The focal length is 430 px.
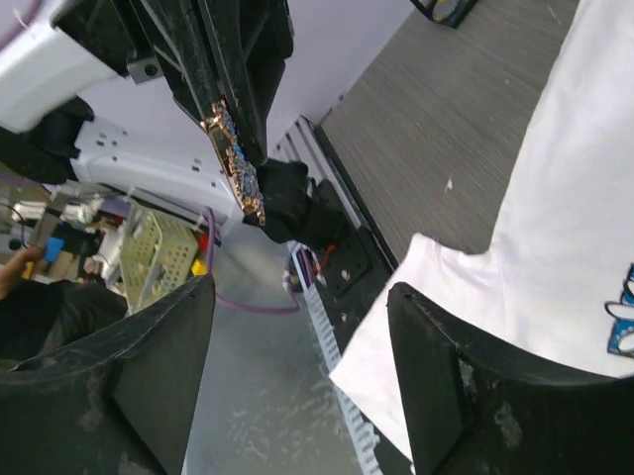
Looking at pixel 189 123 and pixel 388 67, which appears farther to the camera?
pixel 189 123

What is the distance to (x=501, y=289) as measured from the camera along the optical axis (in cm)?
38.2

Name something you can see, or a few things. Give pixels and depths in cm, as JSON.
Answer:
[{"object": "brooch", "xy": [234, 163], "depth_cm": 14.0}]

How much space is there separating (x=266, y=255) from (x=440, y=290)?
355mm

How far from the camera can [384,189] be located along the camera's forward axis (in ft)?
1.84

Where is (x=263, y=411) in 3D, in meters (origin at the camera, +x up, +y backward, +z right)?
(-0.235, -0.575, -0.073)

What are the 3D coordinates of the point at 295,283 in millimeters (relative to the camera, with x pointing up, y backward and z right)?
(-67, -625, -31)

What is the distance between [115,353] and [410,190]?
1.563 ft

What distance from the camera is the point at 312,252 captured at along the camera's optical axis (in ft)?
2.02

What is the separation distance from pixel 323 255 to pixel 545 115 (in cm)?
30.7

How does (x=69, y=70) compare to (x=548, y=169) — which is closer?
(x=69, y=70)

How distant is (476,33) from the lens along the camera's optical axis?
0.54 m

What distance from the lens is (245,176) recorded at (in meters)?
0.14

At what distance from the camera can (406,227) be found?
19.90 inches

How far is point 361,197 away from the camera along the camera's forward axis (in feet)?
1.94

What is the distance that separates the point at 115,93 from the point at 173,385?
0.71 metres

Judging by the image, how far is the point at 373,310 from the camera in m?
0.49
